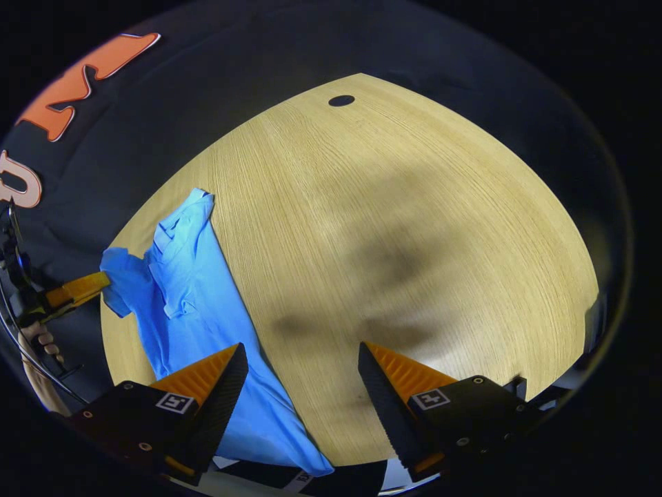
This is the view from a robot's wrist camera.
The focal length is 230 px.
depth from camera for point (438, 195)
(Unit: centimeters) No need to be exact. 22 cm
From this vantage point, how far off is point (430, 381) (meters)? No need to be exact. 0.09 m
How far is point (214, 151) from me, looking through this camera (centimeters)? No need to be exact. 43 cm
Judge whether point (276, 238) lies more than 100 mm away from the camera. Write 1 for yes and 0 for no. 1
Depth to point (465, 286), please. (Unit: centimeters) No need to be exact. 18 cm
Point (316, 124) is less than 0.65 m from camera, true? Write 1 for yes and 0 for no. 1
